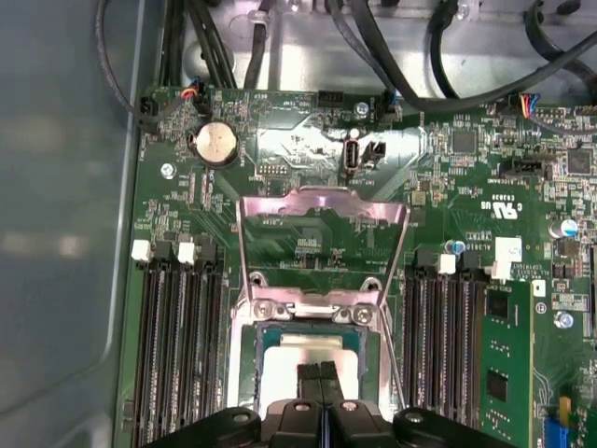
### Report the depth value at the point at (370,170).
Roughly 0.184 m

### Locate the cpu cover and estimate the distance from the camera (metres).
(322,204), 0.177 m

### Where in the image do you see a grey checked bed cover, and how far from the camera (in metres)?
Can't see any grey checked bed cover

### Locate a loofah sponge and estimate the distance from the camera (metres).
Not in the image

